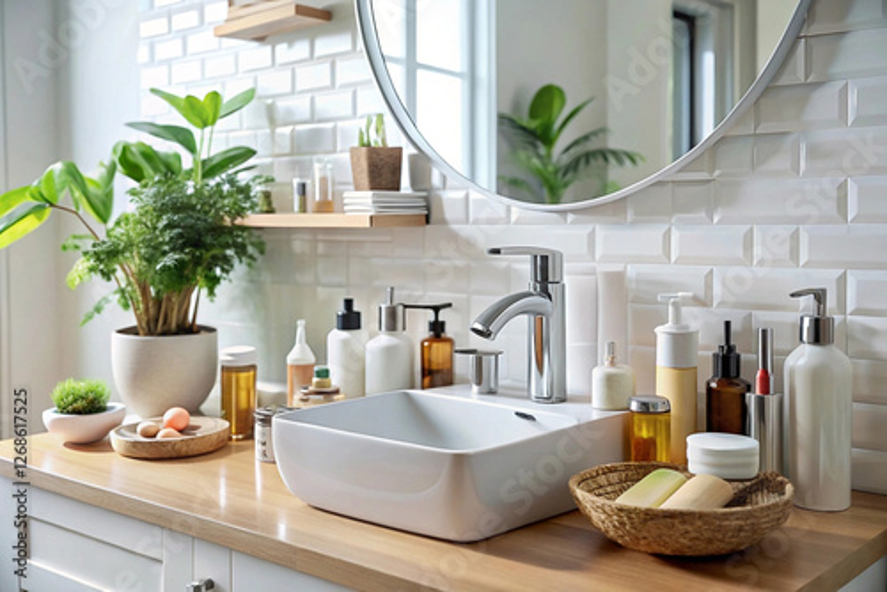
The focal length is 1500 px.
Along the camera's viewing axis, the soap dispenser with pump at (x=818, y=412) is 58.2 in out.
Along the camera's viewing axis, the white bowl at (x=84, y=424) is 71.8 in out.
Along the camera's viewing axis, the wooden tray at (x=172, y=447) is 68.9 in out.
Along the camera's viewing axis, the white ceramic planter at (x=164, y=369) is 77.7 in out.
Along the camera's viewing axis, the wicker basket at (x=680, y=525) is 53.1 in out.
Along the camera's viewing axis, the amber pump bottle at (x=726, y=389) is 61.1 in out.
